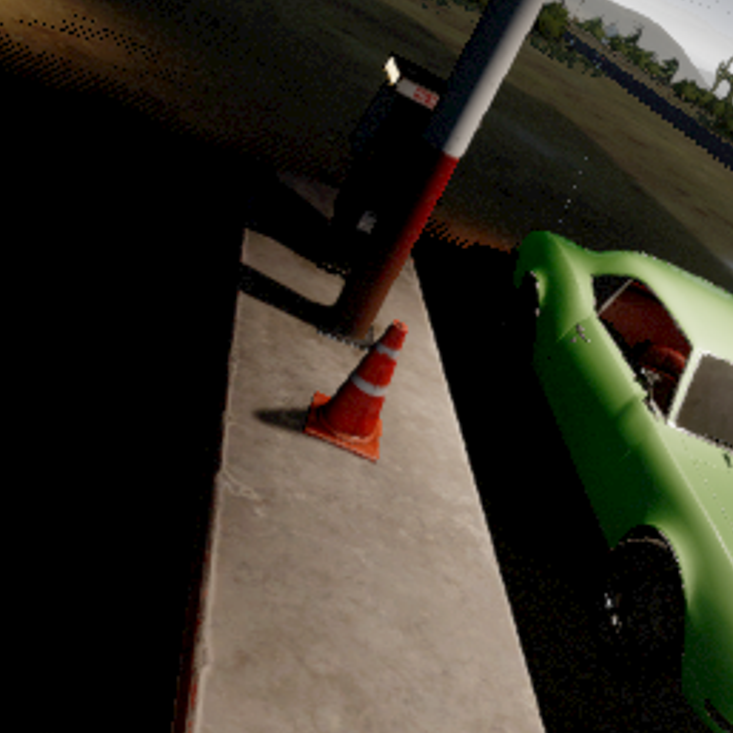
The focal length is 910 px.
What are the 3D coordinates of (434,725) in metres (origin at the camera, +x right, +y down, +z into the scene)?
(0.28, 1.38, 3.55)

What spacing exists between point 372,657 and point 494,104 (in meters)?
17.8

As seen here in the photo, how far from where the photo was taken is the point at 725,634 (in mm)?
3922

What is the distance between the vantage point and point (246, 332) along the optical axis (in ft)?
18.0

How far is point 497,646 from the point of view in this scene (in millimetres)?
4092

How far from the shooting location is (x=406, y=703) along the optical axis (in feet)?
11.8

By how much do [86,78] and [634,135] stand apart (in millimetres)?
23704

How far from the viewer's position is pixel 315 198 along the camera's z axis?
8.01 metres

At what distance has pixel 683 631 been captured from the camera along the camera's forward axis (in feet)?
13.6

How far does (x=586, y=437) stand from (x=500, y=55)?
7.63 ft

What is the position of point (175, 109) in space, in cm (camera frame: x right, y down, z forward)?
(-174, -244, 892)

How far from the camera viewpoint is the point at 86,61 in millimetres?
8894

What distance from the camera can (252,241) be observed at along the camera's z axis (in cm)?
664

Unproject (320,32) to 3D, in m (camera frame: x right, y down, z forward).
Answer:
(-0.74, -6.09, 16.76)

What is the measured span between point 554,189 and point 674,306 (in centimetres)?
903

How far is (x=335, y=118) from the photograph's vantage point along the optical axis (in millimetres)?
11281
